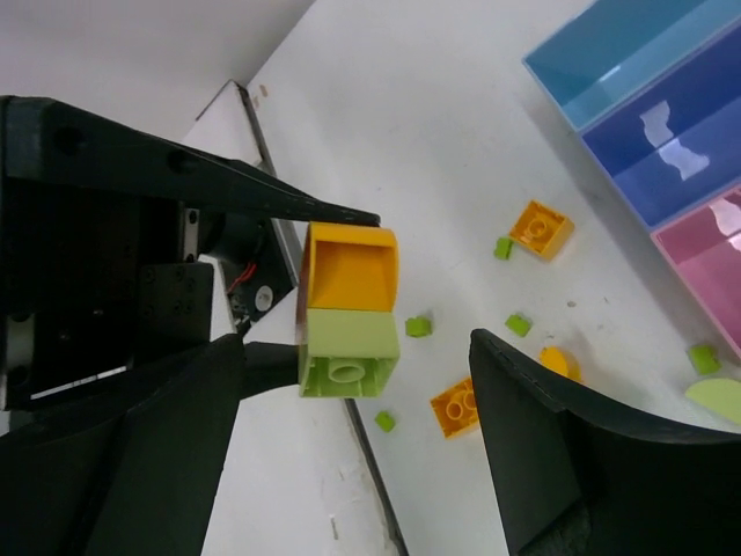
Input: Gust hitting the pink bin near column 701, row 243 on its outward-facing side: would it move left or right in the photo?
Output: Left.
Input: With pixel columns counted from the left edge, is the centre column minus the pink bin near column 701, row 243's column positive or negative?
Output: Negative.
